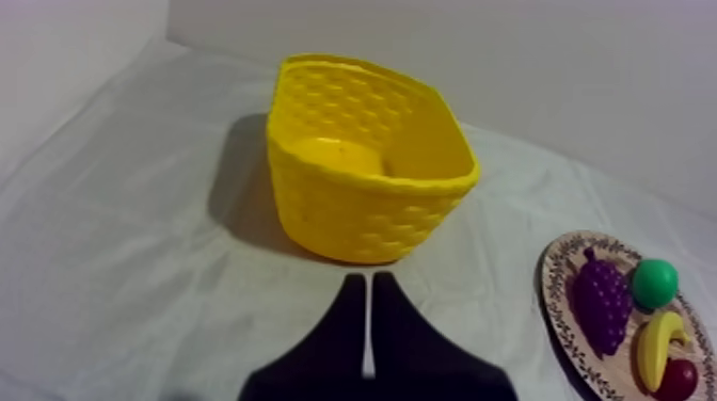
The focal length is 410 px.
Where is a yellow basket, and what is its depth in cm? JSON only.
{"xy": [379, 158], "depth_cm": 53.2}
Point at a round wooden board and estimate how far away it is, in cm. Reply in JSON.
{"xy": [608, 372], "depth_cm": 34.6}
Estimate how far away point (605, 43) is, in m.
0.592
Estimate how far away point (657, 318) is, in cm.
39.3
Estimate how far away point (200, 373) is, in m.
0.259
